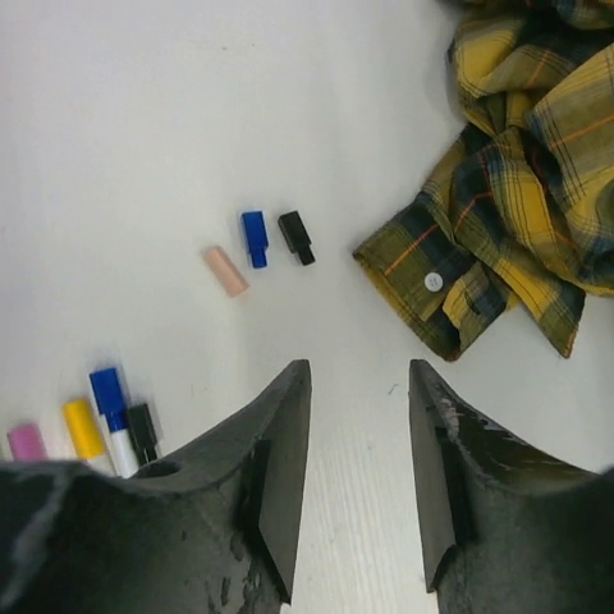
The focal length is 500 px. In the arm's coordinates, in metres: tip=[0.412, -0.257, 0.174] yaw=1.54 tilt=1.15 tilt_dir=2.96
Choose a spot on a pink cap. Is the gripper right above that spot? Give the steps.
Pink cap: pixel (27, 447)
Going straight down, the gripper lands at: (272, 401)
Error right in the image ≈ -0.120 m
Error up in the image ≈ -0.026 m
Image right, in the arm's axes = (cos(yaw), sin(yaw)) = (cos(1.54), sin(1.54)) = (0.031, 1.000)
Image up, in the arm's axes = (-sin(yaw), cos(yaw)) = (-1.000, 0.031)
Move = error right × image right + error up × image up = -0.120 × (0.031, 1.000) + (-0.026) × (-1.000, 0.031) = (0.022, -0.121) m
Goal = tip + move = (0.412, -0.257) + (0.022, -0.121) = (0.434, -0.378) m
Distance to move = √(0.022² + (-0.121)²) = 0.123 m
Lined up (within 0.02 m)? 0.123 ≥ 0.02, so no
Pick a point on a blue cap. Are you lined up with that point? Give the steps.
Blue cap: pixel (106, 386)
Going straight down, the gripper lands at: (272, 401)
Error right in the image ≈ -0.088 m
Error up in the image ≈ 0.004 m
Image right, in the arm's axes = (cos(yaw), sin(yaw)) = (cos(1.54), sin(1.54)) = (0.031, 1.000)
Image up, in the arm's axes = (-sin(yaw), cos(yaw)) = (-1.000, 0.031)
Move = error right × image right + error up × image up = -0.088 × (0.031, 1.000) + 0.004 × (-1.000, 0.031) = (-0.007, -0.088) m
Goal = tip + move = (0.412, -0.257) + (-0.007, -0.088) = (0.405, -0.345) m
Distance to move = √((-0.007)² + (-0.088)²) = 0.088 m
Lined up (within 0.02 m)? 0.088 ≥ 0.02, so no
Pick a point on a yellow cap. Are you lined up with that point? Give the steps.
Yellow cap: pixel (86, 438)
Going straight down, the gripper lands at: (272, 401)
Error right in the image ≈ -0.095 m
Error up in the image ≈ -0.021 m
Image right, in the arm's axes = (cos(yaw), sin(yaw)) = (cos(1.54), sin(1.54)) = (0.031, 1.000)
Image up, in the arm's axes = (-sin(yaw), cos(yaw)) = (-1.000, 0.031)
Move = error right × image right + error up × image up = -0.095 × (0.031, 1.000) + (-0.021) × (-1.000, 0.031) = (0.018, -0.096) m
Goal = tip + move = (0.412, -0.257) + (0.018, -0.096) = (0.430, -0.353) m
Distance to move = √(0.018² + (-0.096)²) = 0.098 m
Lined up (within 0.02 m)? 0.098 ≥ 0.02, so no
